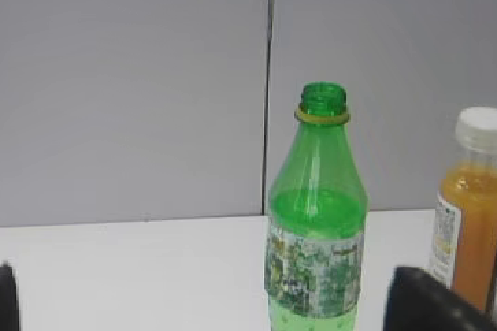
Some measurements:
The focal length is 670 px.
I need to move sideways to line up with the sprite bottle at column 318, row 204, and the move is 7 cm to the right.
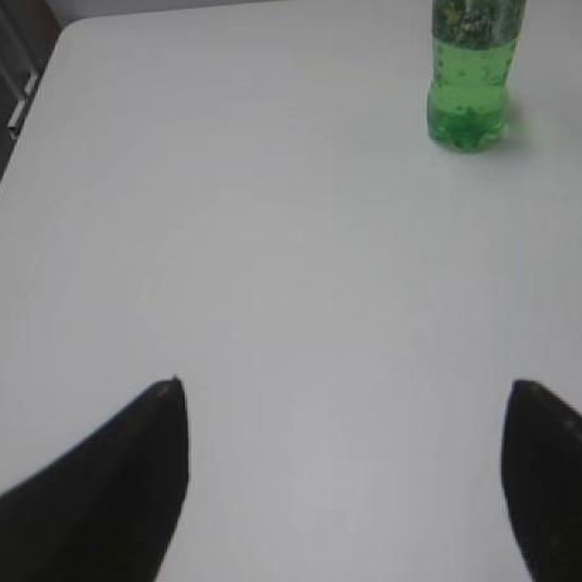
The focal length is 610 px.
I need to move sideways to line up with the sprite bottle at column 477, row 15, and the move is 8 cm to the right.
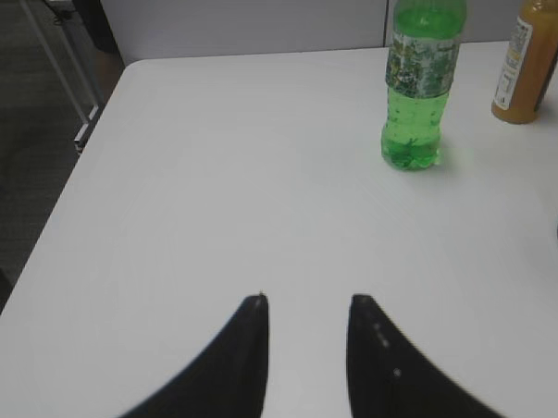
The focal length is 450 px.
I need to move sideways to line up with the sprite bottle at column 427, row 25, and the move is 10 cm to the right.
